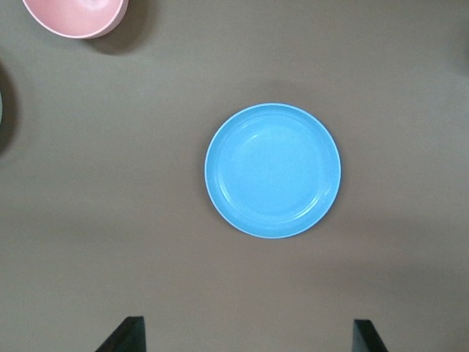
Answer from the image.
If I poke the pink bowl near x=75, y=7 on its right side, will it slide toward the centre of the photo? no
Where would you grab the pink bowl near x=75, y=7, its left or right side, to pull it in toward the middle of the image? right
